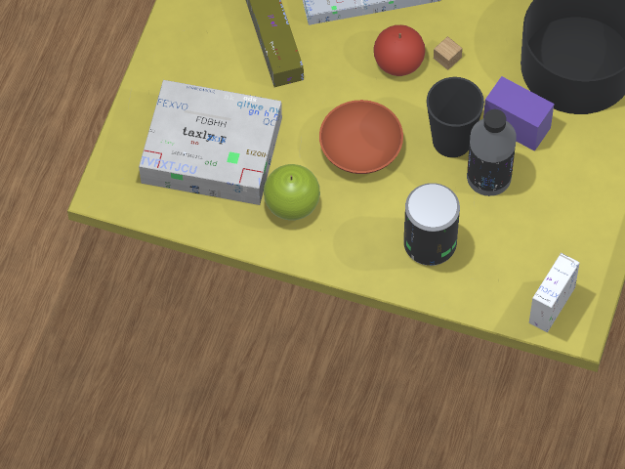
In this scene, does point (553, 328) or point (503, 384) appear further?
point (503, 384)

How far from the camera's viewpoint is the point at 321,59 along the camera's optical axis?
3.76m

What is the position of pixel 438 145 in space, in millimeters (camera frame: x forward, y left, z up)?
(3662, -178, 126)

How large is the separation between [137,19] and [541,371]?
1030 mm

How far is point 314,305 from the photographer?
4599mm

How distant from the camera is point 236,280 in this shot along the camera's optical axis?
4623mm

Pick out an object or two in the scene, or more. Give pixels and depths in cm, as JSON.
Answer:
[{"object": "cup", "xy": [453, 114], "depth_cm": 368.8}, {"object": "bowl", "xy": [360, 137], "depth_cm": 369.7}]

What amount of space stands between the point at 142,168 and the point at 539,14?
0.62 metres

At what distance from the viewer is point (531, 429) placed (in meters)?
4.48

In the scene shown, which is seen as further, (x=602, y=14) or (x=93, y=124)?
(x=93, y=124)

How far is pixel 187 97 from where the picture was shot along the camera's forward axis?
3.68m

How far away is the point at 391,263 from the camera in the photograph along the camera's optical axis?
142.03 inches

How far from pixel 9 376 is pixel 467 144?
47.85 inches

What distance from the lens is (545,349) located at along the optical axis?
3.55 meters

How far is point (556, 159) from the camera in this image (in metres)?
3.68

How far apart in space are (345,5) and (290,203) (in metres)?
0.35

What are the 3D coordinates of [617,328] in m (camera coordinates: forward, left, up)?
(4.572, -0.536, -0.165)
